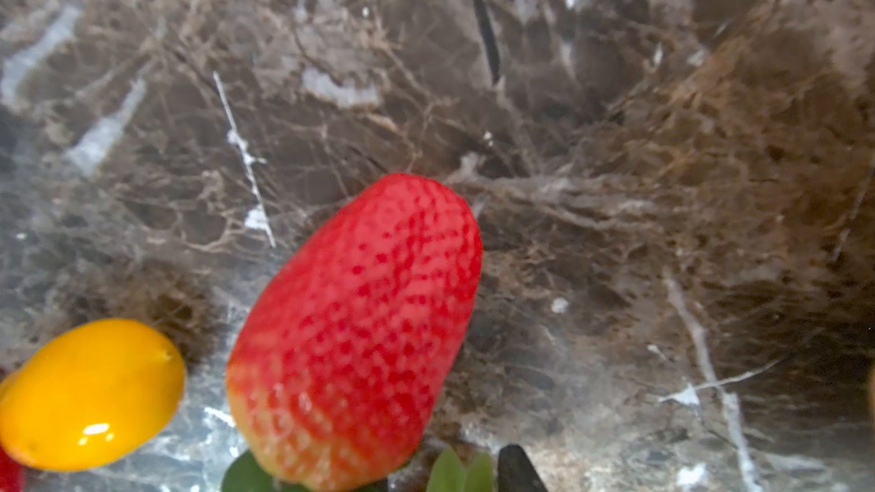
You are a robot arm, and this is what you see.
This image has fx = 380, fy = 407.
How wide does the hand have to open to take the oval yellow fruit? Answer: 2.6 centimeters
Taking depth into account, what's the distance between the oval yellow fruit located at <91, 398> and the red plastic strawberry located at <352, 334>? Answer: 5.5 centimeters
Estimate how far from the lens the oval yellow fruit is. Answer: 7.3 centimeters
